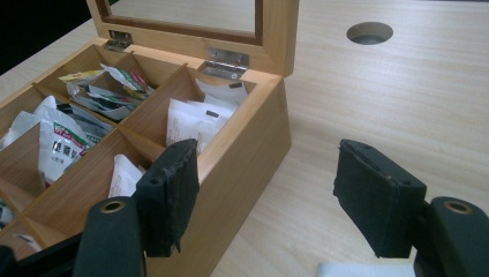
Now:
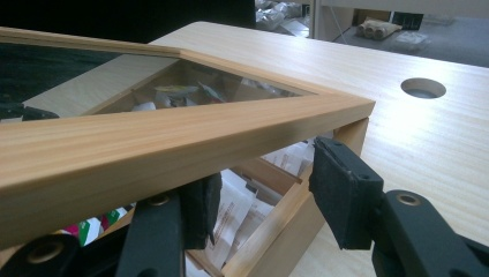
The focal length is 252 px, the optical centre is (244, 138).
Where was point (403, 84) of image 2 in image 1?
[349, 32]
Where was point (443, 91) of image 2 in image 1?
[391, 34]
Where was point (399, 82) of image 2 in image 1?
[345, 30]
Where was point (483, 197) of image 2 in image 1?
[423, 147]
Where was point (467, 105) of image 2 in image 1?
[413, 46]
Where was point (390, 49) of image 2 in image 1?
out of view
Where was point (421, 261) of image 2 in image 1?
on the gripper
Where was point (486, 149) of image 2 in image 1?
[429, 92]
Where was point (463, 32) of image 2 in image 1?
out of view
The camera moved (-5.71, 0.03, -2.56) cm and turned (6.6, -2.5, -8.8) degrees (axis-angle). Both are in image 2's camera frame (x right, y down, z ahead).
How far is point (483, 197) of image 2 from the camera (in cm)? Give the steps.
Match in image 1: (423, 147)
Lens distortion: small
Without the rotation = (423, 147) rotated by (-6.6, 2.5, 8.8) degrees = (437, 207)
Parallax in x = 437 - 483 = -46 px
Pixels from centre = 437 - 244 = 193 px
Depth = (focal length * move right - pixels from centre * move ahead) / parallax = (252 * (-5.71) - 193 * (-2.56)) / (-46) = (-1438.92 - (-494.08)) / (-46) = -944.84 / (-46) = 20.5 cm
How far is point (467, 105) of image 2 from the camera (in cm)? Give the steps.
Match in image 1: (413, 46)
Lens distortion: small
Without the rotation = (413, 46) rotated by (-6.6, 2.5, 8.8) degrees = (434, 103)
Parallax in x = 434 - 467 = -33 px
Pixels from centre = 434 - 244 = 190 px
Depth = (focal length * move right - pixels from centre * move ahead) / parallax = (252 * (-5.71) - 190 * (-2.56)) / (-33) = (-1438.92 - (-486.4)) / (-33) = -952.52 / (-33) = 28.9 cm
